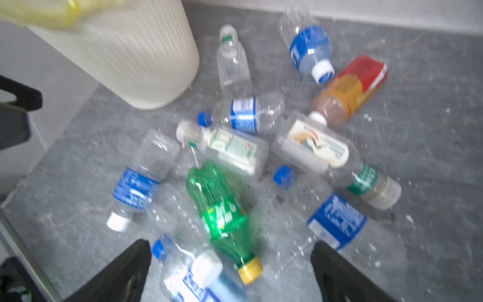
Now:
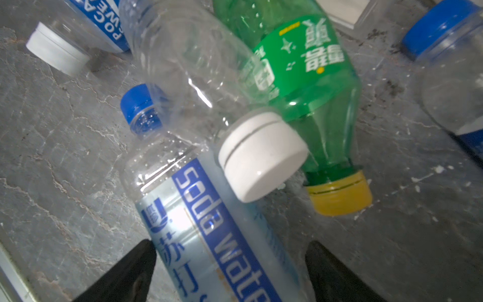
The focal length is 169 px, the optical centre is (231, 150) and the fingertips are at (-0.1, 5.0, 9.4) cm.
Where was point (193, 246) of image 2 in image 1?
out of view
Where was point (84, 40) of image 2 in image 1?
[129, 213]
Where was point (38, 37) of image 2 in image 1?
[111, 218]
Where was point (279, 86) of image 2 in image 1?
[211, 233]
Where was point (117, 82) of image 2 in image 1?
[145, 222]
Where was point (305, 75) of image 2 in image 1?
[218, 228]
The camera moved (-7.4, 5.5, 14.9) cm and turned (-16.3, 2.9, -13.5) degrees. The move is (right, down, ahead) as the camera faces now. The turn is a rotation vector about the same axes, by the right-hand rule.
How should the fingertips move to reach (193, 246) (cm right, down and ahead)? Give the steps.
In image 1: out of view, so can't triangulate
Depth: about 7.9 cm
Right of the camera: about -1.7 cm
Down from the camera: about 4.2 cm
Offset = (right, down, depth) - fingertips = (-1.7, 4.2, 7.9) - (-0.1, 5.0, 9.4) = (-1.6, -0.8, -1.5) cm
Would closing now pinch that exact spot? maybe
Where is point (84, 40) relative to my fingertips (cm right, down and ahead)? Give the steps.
In image 1: (129, 213)
Lens distortion: small, but non-square pixels can throw off triangulation
Depth: about 12.5 cm
Right of the camera: about -10.8 cm
Down from the camera: about -7.7 cm
Offset = (right, down, depth) - fingertips = (-10.8, -7.7, 12.5) - (-0.1, 5.0, 9.4) = (-10.7, -12.7, 3.1) cm
Would closing now pinch that exact spot? no
